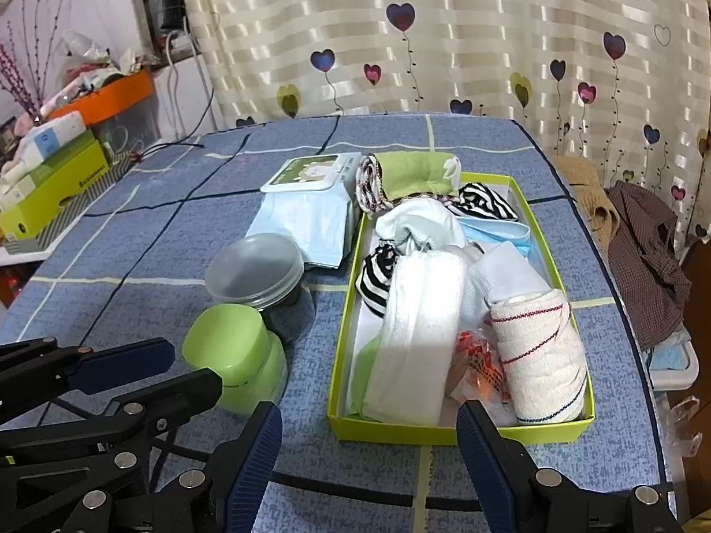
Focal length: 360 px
Query: Set the gripper width for the towel seen at (404, 391): how wide is it in inches? Digits only.
Result: 1.7
Query: Roughly how long would you say the towel seen at (404, 391) is in inches? Digits only.
Result: 4.0
Query: For the lime-green cardboard tray and the cloth seen at (651, 281), which is farther from the camera?
Result: cloth
